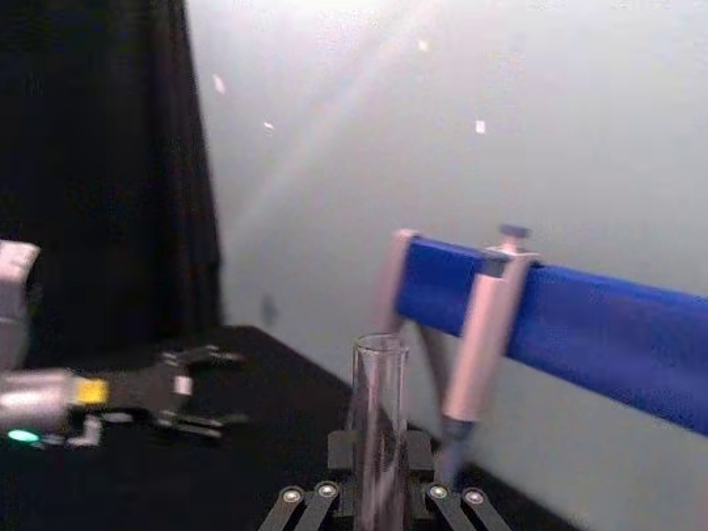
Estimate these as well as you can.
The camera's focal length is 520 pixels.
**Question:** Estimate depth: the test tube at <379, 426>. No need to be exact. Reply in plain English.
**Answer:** Roughly 14 centimeters.

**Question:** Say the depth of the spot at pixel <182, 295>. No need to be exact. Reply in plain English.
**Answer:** The camera is 105 centimeters from the spot at pixel <182, 295>.

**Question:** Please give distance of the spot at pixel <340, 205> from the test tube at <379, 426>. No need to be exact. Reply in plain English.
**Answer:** Estimated: 58 centimeters.

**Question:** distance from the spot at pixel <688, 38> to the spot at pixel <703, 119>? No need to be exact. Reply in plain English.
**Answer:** Close to 5 centimeters.

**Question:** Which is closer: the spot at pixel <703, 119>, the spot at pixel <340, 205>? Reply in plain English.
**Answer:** Going with the spot at pixel <703, 119>.

